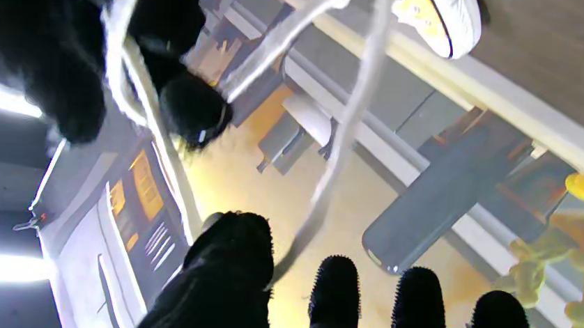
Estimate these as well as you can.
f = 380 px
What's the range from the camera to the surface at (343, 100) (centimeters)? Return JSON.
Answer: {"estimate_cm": 61.8}
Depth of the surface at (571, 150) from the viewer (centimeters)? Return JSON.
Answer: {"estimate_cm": 38.1}
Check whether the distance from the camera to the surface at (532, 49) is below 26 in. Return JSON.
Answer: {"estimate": true}
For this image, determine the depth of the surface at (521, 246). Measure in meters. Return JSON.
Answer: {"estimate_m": 0.388}
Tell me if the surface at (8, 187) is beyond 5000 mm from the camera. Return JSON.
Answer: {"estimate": false}
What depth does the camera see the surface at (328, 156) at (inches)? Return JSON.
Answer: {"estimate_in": 23.7}
